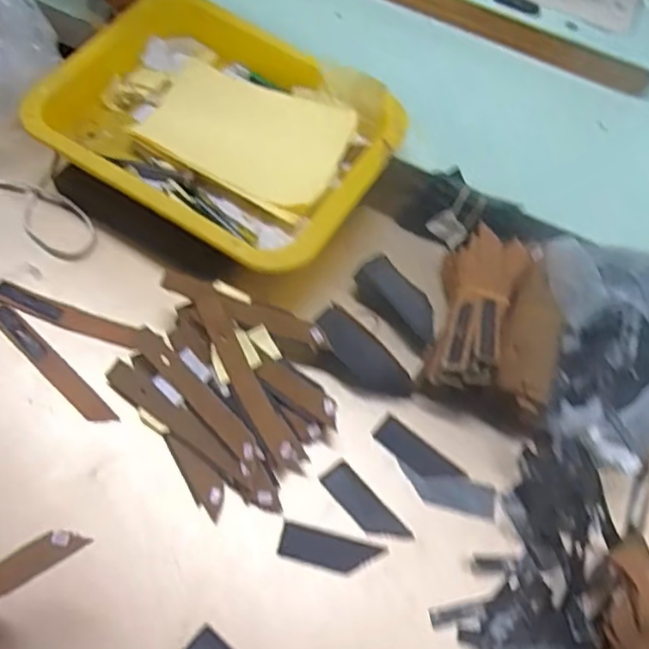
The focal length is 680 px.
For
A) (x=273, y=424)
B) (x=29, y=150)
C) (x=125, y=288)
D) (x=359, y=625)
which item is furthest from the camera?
(x=29, y=150)

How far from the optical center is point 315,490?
1.466 feet

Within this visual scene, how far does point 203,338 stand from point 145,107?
0.740ft

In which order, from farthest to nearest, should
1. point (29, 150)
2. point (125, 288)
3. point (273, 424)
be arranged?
point (29, 150)
point (125, 288)
point (273, 424)

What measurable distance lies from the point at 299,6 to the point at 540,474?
19.81 inches

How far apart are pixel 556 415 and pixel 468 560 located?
0.113 metres

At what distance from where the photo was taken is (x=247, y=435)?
441 millimetres

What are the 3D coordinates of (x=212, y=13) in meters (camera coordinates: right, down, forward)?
(-0.094, -0.262, 0.567)

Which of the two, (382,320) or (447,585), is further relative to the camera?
(382,320)

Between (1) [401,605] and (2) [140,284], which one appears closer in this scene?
(1) [401,605]

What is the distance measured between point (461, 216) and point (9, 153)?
37.2cm

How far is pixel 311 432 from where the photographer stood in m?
0.458

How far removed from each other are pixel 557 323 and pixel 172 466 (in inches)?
11.08

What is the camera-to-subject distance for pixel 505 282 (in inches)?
19.44

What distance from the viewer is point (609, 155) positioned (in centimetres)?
67.6

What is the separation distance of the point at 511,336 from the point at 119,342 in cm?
27.6

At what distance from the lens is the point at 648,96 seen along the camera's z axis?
64.4 cm

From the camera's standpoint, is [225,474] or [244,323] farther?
[244,323]

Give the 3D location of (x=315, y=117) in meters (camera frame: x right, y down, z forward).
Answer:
(-0.008, -0.172, 0.561)

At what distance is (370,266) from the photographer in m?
0.515

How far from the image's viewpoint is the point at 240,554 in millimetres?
420

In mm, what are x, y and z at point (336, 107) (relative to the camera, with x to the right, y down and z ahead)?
(10, -175, 546)

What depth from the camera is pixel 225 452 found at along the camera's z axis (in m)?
0.438
